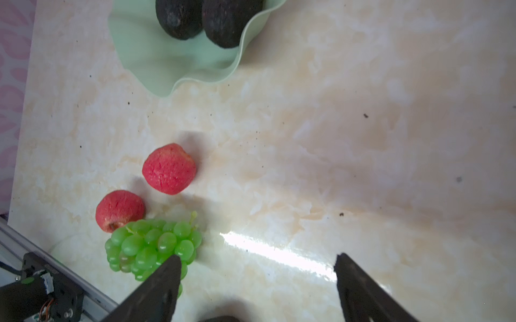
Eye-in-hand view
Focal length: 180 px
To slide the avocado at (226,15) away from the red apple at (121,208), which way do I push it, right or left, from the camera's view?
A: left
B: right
B
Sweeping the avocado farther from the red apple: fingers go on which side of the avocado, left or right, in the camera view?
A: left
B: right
A
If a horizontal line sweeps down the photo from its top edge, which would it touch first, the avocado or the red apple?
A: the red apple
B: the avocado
B
